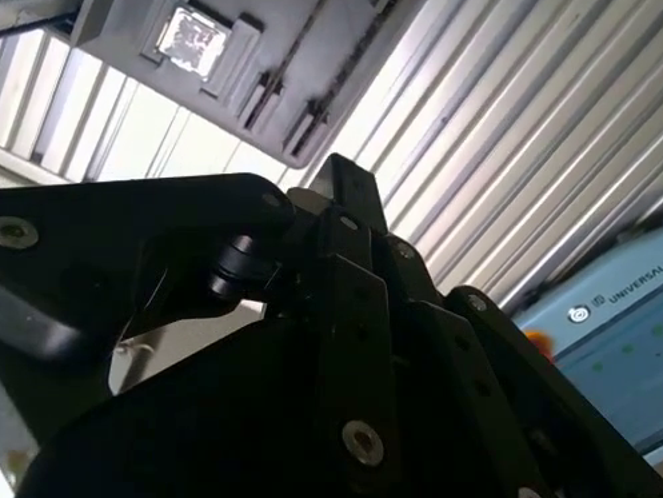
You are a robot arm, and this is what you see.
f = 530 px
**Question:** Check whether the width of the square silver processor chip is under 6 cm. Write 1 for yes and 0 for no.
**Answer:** 1

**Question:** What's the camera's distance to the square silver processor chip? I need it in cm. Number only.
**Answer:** 32.5

